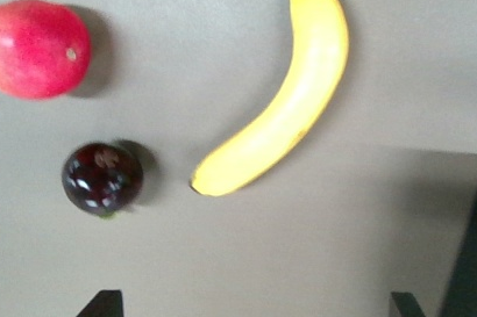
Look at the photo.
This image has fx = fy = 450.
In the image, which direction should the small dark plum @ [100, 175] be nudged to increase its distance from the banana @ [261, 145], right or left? left
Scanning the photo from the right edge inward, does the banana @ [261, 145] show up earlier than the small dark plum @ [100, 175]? yes
